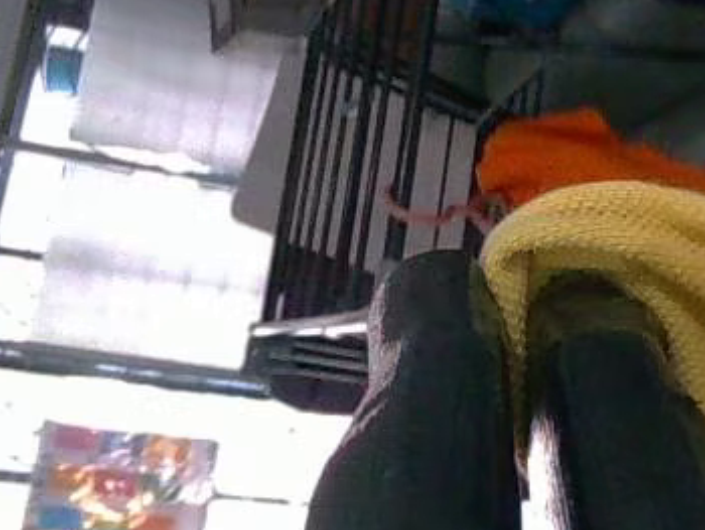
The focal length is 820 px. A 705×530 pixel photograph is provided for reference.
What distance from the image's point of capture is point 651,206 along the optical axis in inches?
3.20

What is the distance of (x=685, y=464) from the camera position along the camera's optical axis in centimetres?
5.9

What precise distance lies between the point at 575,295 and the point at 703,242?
1.6cm

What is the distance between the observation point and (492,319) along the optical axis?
2.92 inches

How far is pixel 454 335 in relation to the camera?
0.072 m

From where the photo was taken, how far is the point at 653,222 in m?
0.081

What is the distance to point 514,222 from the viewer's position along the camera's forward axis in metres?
0.084

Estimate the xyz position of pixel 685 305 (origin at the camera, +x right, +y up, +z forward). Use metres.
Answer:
(0.035, -0.004, 0.081)

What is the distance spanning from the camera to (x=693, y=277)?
0.260 feet

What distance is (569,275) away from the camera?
8.1cm

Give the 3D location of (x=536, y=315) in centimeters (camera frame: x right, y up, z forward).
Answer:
(1.8, -0.5, 7.8)

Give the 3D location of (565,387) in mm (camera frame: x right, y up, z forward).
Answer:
(19, -11, 69)

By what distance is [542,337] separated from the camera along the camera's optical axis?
75mm
